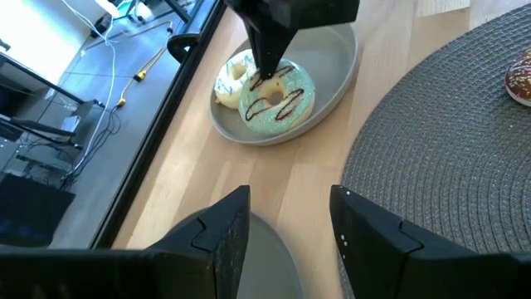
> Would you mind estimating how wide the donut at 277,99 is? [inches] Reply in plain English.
The donut at 277,99 has a width of 3.2 in.
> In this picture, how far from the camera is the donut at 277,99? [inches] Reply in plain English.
The donut at 277,99 is at a depth of 11.2 in.
